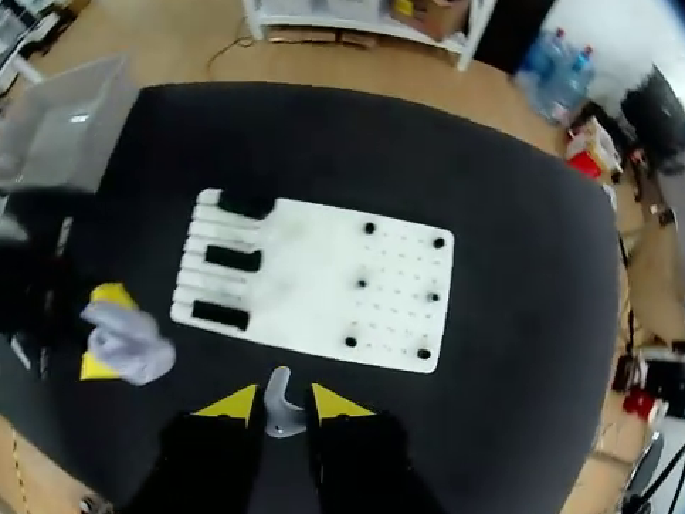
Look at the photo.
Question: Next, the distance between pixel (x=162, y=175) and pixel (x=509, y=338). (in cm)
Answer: Looks like 48.5 centimetres.

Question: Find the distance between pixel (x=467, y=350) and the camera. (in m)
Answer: The depth is 0.311 metres.

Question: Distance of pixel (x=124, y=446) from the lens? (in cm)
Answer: 25.3 centimetres or so.

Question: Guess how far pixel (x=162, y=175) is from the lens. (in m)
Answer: Roughly 0.331 metres from the viewpoint.

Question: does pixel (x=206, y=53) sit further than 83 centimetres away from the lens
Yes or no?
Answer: Yes

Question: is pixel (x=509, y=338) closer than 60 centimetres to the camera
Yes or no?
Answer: Yes

